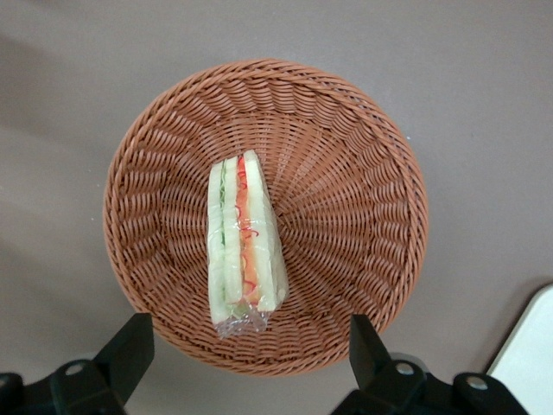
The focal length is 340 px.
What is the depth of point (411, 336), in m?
0.374
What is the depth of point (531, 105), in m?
0.319
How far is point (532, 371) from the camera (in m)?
0.372
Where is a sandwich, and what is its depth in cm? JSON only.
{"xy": [244, 242], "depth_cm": 25.8}
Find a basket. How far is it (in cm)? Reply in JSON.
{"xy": [363, 181], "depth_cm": 33.1}
